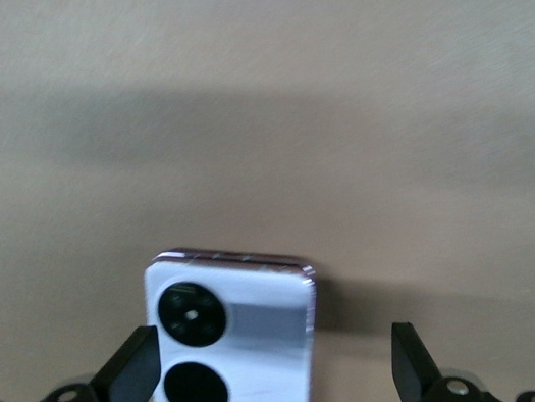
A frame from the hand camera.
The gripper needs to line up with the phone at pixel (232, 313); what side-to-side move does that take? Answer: left 1.7 cm
